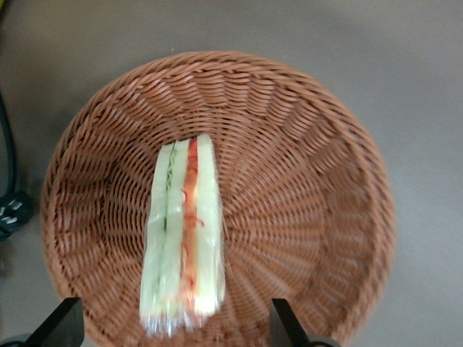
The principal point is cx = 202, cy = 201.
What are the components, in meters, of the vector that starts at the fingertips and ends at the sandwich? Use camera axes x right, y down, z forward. (0.000, -0.027, 0.054)
